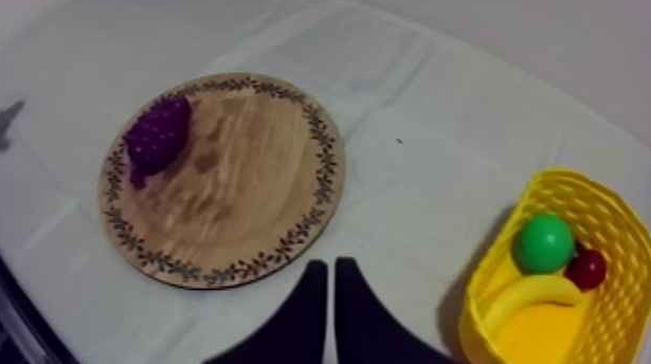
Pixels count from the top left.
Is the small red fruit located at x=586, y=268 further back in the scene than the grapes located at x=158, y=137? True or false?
false
